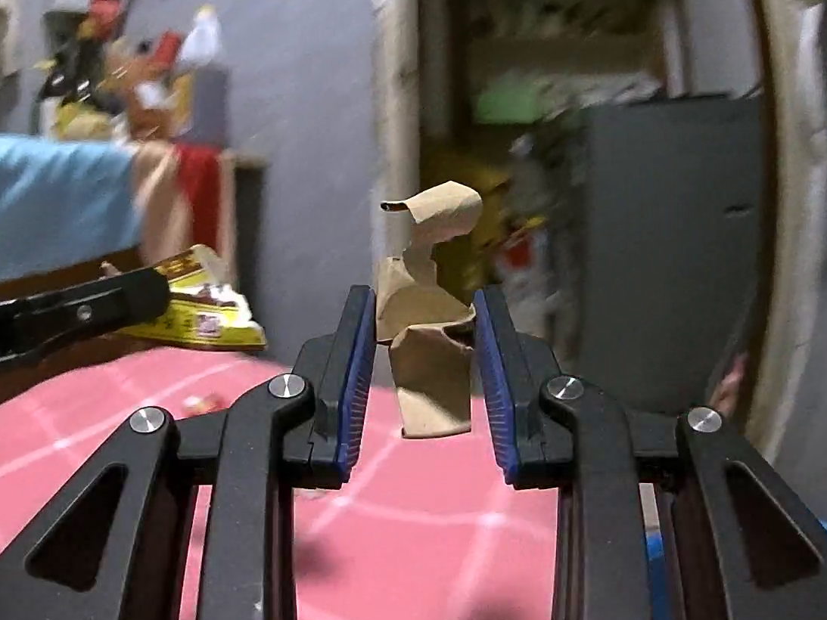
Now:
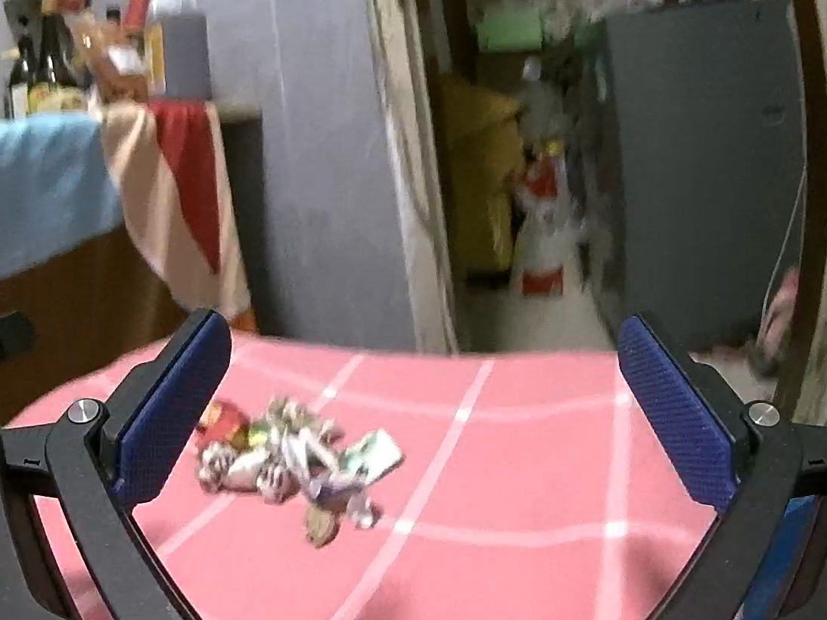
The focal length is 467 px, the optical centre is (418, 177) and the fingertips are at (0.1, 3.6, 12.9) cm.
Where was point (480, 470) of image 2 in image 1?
[402, 471]
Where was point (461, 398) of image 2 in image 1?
[399, 420]
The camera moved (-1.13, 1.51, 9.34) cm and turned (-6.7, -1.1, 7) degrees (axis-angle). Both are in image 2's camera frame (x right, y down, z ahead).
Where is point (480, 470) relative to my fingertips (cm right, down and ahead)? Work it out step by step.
Same point in image 1: (402, 471)
Lens distortion: too large to triangulate
Depth ≈ 22.2 cm
Right of the camera ≈ 3.5 cm
Down from the camera ≈ 16.5 cm
Offset = (right, down, depth) - fingertips = (3.5, 16.5, 22.2) - (0.1, 3.6, 12.9) = (3.4, 12.9, 9.3) cm
If I closed now, would that point be between the fingertips? no
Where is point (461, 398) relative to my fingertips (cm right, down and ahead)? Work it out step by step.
Same point in image 1: (399, 420)
Lens distortion: too large to triangulate
Depth ≈ 29.9 cm
Right of the camera ≈ 3.0 cm
Down from the camera ≈ 15.5 cm
Offset = (right, down, depth) - fingertips = (3.0, 15.5, 29.9) - (0.1, 3.6, 12.9) = (2.9, 11.9, 17.0) cm
If I closed now, would that point be between the fingertips? no
